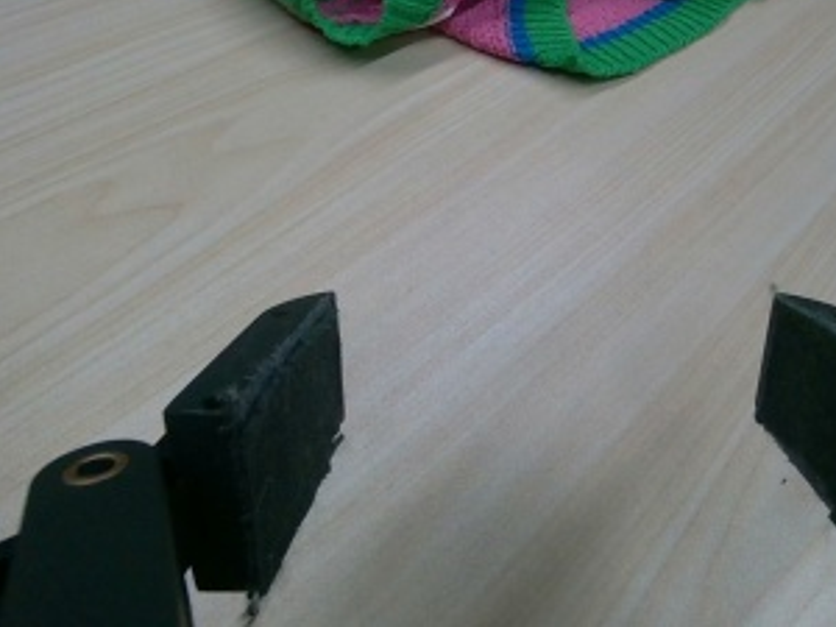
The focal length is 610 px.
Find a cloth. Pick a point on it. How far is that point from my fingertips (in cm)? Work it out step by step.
Where the fingertips would meet: at (550, 333), depth ≈ 11.4 cm
Cloth: at (592, 18), depth ≈ 23.7 cm
Forward = object depth - fingertip depth = 23.7 - 11.4 = 12.3 cm
Right of the fingertips ≈ 2.7 cm
Down from the fingertips ≈ -11.5 cm
Total distance = √(forward² + right² + down²) = √(12.3² + 2.7² + (-11.5)²) = 17.1 cm
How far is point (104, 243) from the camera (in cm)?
16.3
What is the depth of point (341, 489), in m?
0.131
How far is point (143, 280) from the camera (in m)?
0.157
